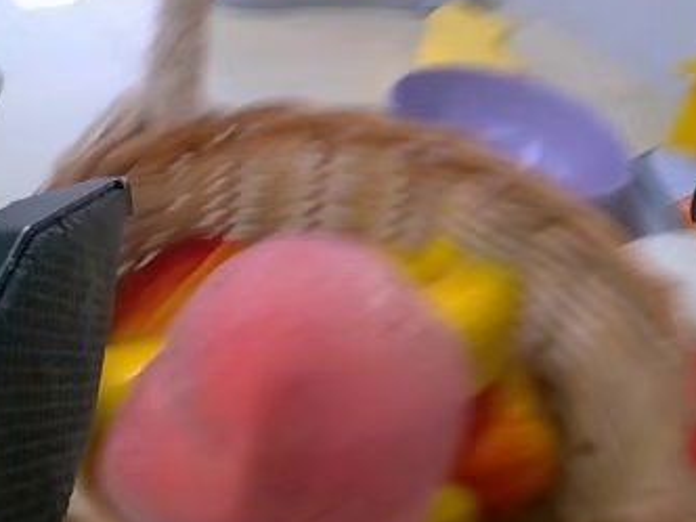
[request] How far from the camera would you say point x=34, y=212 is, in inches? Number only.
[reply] 3.2
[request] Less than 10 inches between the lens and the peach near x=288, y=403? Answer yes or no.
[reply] yes
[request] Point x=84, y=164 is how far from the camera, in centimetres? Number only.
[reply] 23.0
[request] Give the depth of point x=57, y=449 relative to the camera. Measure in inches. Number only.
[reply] 3.1
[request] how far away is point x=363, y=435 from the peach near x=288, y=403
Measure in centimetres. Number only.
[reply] 1.6
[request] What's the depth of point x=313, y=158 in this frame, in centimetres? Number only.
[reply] 28.3
